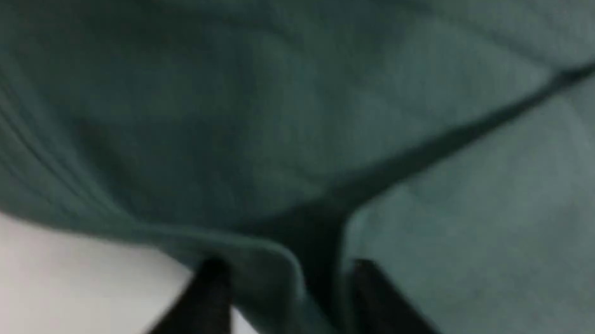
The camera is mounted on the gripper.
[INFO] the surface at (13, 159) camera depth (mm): 109
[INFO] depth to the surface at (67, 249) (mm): 118
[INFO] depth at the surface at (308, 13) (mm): 122
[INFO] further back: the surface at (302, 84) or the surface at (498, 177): surface at (498, 177)
